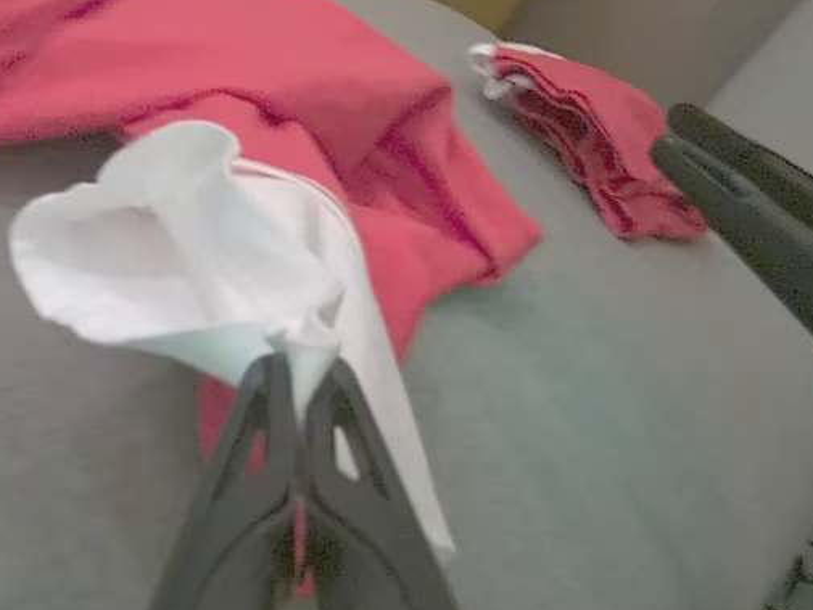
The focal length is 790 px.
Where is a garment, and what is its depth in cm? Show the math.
Position in the image: (599, 123)
Edge pixels: (564, 162), (640, 91)
Apparent span = √((640 − 564)² + (162 − 91)²) = 104 px
Actual span ≈ 6.0 cm
Distance from the camera = focal length × actual span ÷ apparent span = 790 × 6.0 ÷ 104 = 45.6 cm
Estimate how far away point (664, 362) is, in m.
0.42
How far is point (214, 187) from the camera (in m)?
0.15
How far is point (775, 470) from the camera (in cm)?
41.2
